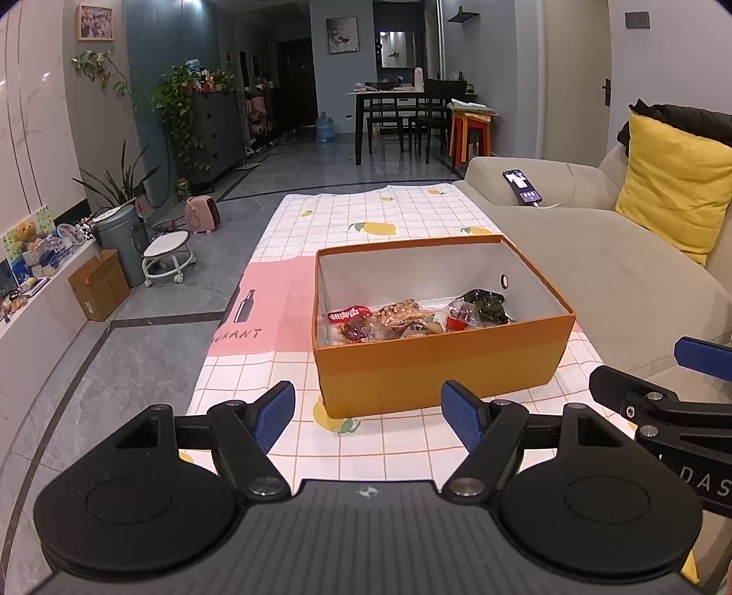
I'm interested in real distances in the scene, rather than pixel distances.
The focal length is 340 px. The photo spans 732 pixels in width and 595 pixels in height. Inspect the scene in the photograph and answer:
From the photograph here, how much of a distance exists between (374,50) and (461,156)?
9.234 feet

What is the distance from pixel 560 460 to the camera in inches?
2.50

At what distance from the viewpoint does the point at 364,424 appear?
37.8 centimetres

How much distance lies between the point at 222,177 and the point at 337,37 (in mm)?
2766

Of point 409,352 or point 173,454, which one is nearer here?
point 173,454

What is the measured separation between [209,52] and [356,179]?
256.2cm

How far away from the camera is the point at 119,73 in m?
1.491

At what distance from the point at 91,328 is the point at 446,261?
1603 mm

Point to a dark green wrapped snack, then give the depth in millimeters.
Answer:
[487,306], 500 millimeters

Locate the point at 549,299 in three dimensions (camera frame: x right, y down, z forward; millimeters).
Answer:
(231, -9, 392)

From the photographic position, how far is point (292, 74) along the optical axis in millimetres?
4786

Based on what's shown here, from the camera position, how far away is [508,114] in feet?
7.367

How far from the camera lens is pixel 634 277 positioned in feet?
1.926

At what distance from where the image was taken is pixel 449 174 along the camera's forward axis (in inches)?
109.15

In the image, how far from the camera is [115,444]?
0.065 metres

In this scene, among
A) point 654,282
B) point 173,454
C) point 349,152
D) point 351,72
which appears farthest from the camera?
point 351,72

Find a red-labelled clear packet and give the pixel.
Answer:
(350, 315)

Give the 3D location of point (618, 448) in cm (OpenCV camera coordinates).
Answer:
(6.2, 3.5, 6.2)

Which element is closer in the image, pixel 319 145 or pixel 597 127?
pixel 597 127

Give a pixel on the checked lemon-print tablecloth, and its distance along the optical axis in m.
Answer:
(403, 214), 0.883 m
